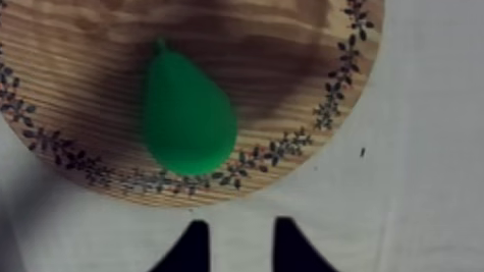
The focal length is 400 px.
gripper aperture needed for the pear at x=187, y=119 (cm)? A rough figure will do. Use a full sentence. To grasp the pear at x=187, y=119, the gripper must open about 7 centimetres.
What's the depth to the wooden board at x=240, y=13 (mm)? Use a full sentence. The estimated depth of the wooden board at x=240, y=13 from the camera is 266 millimetres.
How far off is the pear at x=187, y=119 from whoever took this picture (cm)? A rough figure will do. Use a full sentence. The depth of the pear at x=187, y=119 is 23 centimetres.
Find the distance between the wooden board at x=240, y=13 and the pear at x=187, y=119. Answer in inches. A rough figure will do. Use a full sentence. As the crow flies, the wooden board at x=240, y=13 to the pear at x=187, y=119 is 4 inches.
